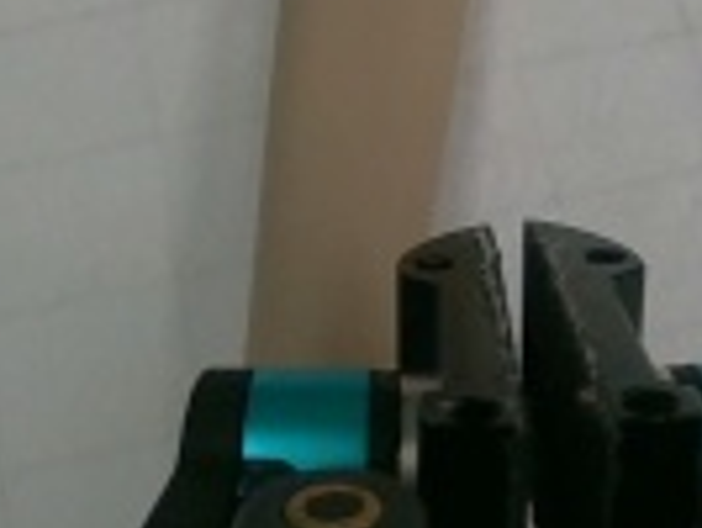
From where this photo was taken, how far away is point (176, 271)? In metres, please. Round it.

Approximately 0.14 metres

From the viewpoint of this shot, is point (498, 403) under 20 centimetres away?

Yes

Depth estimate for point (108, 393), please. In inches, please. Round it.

Approximately 5 inches

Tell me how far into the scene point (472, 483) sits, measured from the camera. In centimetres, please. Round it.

Approximately 7 centimetres

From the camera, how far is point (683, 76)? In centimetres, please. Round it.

Approximately 15 centimetres

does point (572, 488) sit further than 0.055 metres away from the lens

Yes

